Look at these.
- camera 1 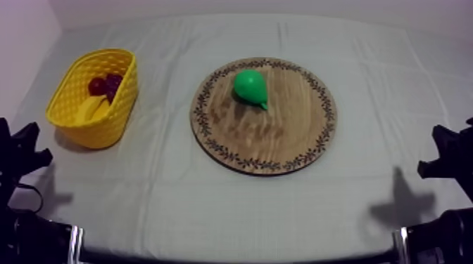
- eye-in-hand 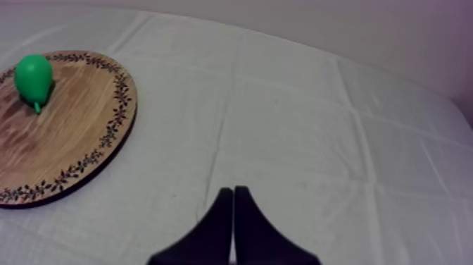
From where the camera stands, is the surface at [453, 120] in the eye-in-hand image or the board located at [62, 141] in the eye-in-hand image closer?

The board located at [62, 141] in the eye-in-hand image

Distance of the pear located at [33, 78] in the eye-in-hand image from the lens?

0.280 m

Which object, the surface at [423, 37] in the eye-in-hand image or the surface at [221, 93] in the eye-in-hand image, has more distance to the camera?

The surface at [423, 37] in the eye-in-hand image

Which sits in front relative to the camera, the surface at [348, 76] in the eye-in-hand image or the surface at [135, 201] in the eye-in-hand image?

The surface at [135, 201] in the eye-in-hand image

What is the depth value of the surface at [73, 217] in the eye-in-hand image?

0.233 m

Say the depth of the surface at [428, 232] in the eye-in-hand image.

0.321 m

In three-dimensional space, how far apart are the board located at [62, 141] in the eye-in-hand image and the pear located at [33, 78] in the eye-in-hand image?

0.101 m

